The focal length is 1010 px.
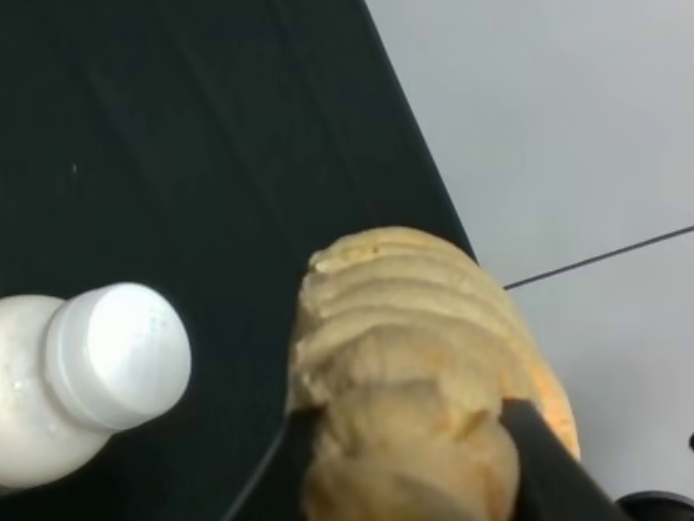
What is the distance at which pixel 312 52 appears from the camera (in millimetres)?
685

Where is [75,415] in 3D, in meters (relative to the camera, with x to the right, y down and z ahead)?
(-0.067, 0.038, 0.254)

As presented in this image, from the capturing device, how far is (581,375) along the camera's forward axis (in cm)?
81.3

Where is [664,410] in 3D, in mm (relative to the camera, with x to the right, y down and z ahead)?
(246, 116, 790)

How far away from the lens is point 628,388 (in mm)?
798

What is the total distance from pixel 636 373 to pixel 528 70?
24.9cm

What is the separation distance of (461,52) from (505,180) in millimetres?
107

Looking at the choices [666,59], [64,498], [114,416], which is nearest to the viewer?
[114,416]

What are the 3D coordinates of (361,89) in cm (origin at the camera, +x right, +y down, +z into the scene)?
(1.1, -12.6, 73.7)

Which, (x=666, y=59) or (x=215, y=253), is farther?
(x=666, y=59)

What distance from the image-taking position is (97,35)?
490 mm

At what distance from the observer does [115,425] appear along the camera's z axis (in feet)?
0.854

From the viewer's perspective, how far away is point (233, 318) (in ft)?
1.695

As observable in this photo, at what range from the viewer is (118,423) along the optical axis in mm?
260

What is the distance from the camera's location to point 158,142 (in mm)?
506

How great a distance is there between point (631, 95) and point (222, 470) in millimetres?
435

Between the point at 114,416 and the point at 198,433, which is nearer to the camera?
the point at 114,416

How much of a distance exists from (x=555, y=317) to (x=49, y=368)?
0.610m

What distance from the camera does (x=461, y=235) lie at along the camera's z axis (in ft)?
2.641

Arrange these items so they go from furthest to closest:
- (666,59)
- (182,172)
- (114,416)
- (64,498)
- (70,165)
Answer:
(666,59), (182,172), (70,165), (64,498), (114,416)

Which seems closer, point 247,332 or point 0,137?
point 0,137

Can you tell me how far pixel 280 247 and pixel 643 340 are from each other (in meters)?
0.344

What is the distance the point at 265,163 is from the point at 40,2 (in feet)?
0.553
